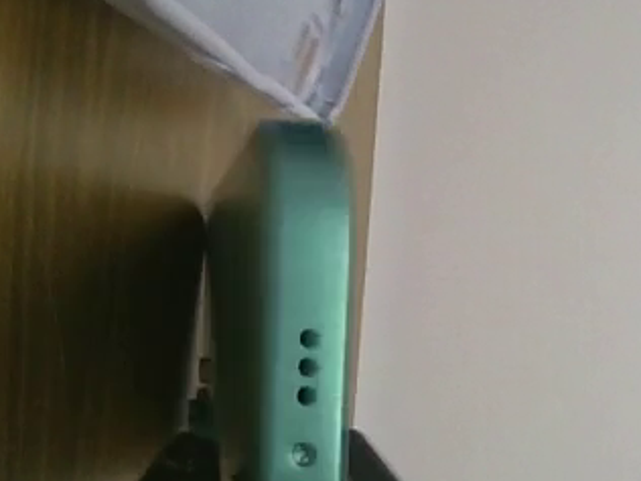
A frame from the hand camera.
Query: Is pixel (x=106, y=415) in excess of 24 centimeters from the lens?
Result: No
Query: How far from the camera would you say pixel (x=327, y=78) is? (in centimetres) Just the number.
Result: 21.6
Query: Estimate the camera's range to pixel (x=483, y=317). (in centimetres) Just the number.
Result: 44.9
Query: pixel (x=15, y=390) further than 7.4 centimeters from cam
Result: Yes
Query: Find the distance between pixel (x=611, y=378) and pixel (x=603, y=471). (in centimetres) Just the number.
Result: 5.0
